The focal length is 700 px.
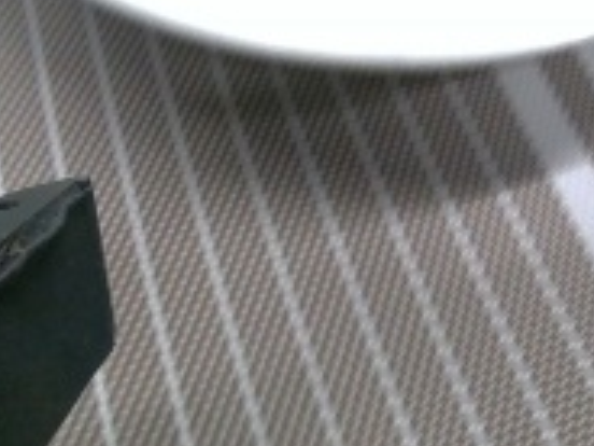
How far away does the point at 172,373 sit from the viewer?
138 millimetres

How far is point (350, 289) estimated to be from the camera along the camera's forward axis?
0.142 m

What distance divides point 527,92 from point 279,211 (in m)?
0.066

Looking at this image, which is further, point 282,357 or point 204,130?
point 204,130

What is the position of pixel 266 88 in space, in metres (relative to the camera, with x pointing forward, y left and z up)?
(0.165, 0.006, 0.031)

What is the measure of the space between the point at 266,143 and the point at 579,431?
0.291 feet

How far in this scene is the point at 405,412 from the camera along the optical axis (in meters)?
0.131

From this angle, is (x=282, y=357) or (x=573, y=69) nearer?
(x=282, y=357)

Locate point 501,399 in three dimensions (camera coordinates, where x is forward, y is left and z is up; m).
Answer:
(0.130, -0.039, -0.034)

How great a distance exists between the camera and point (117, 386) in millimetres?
137

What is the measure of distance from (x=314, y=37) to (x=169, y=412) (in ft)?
0.240

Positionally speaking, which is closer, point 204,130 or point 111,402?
point 111,402

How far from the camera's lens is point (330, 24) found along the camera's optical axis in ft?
0.418

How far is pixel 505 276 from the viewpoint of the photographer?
14.1cm

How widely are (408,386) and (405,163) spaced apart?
5.0cm

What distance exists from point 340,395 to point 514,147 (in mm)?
68

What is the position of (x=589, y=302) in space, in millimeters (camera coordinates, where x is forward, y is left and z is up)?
(138, -60, -16)

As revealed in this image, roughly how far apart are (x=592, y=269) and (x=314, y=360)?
61 millimetres

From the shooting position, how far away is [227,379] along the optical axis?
0.447 ft

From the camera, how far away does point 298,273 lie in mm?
145

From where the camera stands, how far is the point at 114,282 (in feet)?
0.480
